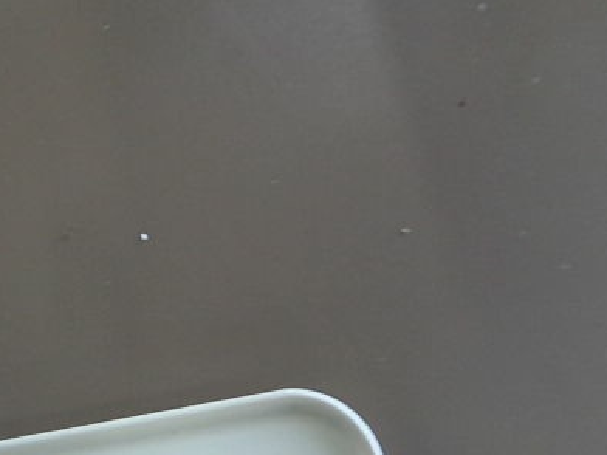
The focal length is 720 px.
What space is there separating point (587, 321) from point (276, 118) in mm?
154

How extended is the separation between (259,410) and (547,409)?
11.5 cm

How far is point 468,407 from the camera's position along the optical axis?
0.294m

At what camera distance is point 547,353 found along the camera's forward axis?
0.294 meters

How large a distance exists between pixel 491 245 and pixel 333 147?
7.8cm

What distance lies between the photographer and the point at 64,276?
319 mm

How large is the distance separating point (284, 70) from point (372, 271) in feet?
0.323

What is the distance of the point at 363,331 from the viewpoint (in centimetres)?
30.2

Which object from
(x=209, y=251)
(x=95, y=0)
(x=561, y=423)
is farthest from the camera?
(x=95, y=0)

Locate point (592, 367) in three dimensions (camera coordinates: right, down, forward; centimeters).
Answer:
(11.3, 5.5, 29.2)

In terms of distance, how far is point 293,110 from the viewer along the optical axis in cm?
32.1

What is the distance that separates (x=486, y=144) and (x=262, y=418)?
0.148 meters

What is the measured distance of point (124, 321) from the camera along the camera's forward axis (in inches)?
12.32

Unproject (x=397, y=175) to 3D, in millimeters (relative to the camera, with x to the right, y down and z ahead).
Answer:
(40, -22, 312)

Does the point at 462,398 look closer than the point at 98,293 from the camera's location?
Yes

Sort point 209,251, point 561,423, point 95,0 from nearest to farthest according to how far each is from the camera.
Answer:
point 561,423 → point 209,251 → point 95,0

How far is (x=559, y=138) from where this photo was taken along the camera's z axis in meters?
0.308

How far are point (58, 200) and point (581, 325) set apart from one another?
232 mm

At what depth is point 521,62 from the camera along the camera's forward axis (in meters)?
0.315

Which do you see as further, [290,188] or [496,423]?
[290,188]

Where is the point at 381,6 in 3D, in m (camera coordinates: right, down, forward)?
(0.034, -0.097, 0.325)

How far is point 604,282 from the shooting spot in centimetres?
29.7
